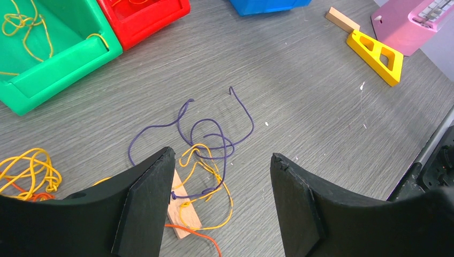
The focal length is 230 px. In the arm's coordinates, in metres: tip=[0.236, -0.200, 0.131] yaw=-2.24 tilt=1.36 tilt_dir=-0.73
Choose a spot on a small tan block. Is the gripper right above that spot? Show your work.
Small tan block: pixel (189, 218)
Where the gripper would land: (190, 194)
Error right in the image ≈ -0.002 m
Error up in the image ≈ -0.025 m
Image right, in the arm's axes = (cos(yaw), sin(yaw)) = (cos(-2.24), sin(-2.24)) = (-0.620, -0.784)
Image up, in the arm's axes = (-sin(yaw), cos(yaw)) = (0.784, -0.620)
Move = error right × image right + error up × image up = -0.002 × (-0.620, -0.784) + (-0.025) × (0.784, -0.620) = (-0.018, 0.017) m
New position = tip + move = (0.236, -0.200) + (-0.018, 0.017) = (0.218, -0.183) m
Length of the move = √((-0.018)² + 0.017²) = 0.025 m
Lined up (within 0.02 m)? 0.025 ≥ 0.02, so no
